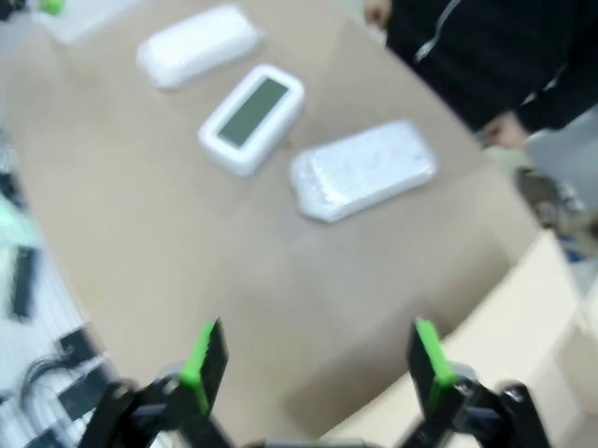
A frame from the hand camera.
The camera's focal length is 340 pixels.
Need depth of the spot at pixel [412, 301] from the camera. approx. 39.8 cm
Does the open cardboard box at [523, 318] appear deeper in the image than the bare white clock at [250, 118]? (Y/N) N
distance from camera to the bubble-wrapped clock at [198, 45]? approx. 39.5 cm
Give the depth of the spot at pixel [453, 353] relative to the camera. approx. 26.8 cm
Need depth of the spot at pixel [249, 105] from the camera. approx. 38.7 cm
